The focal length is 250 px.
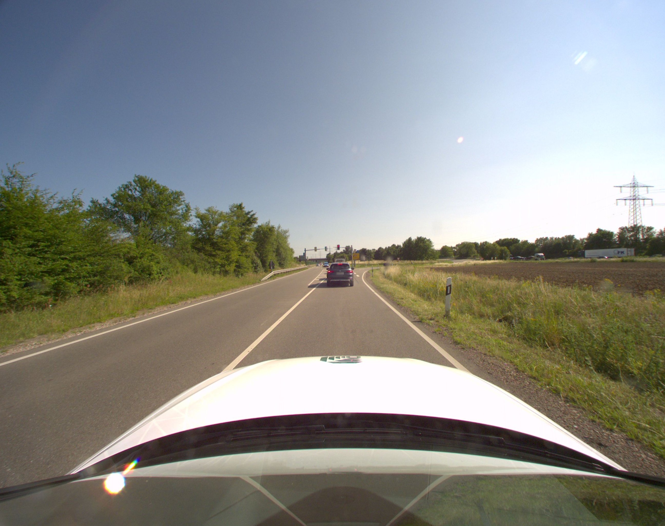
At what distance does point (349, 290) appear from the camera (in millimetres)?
14066

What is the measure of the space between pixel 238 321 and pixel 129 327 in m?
2.63

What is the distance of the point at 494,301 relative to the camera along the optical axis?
27.0 feet

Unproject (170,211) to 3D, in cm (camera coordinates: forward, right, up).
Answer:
(1967, -1314, 387)

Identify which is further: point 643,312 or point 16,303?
point 16,303

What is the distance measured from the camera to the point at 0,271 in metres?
6.43

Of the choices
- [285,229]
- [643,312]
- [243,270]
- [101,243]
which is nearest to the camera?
[643,312]

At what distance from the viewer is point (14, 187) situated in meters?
7.87

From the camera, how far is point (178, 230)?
59.8 ft

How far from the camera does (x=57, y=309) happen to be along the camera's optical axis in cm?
764

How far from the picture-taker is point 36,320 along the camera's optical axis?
6660mm

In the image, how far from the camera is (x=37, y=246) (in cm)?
771

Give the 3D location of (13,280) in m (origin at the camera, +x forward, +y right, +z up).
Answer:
(6.94, -9.02, -0.52)

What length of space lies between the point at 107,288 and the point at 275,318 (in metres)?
7.85

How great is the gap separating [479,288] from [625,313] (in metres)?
5.11

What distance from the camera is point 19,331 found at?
5.75 meters

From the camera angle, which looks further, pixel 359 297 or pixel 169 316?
pixel 359 297

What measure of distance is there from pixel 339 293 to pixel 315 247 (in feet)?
219

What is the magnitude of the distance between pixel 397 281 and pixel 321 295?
1003cm

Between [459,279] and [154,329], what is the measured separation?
1354 cm

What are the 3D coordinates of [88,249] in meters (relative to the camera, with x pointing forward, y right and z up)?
(9.22, -9.22, 0.44)

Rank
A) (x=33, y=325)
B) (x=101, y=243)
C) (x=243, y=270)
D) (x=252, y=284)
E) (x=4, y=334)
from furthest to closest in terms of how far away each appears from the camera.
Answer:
(x=243, y=270) > (x=252, y=284) > (x=101, y=243) > (x=33, y=325) > (x=4, y=334)

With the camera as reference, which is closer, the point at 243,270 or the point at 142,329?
the point at 142,329
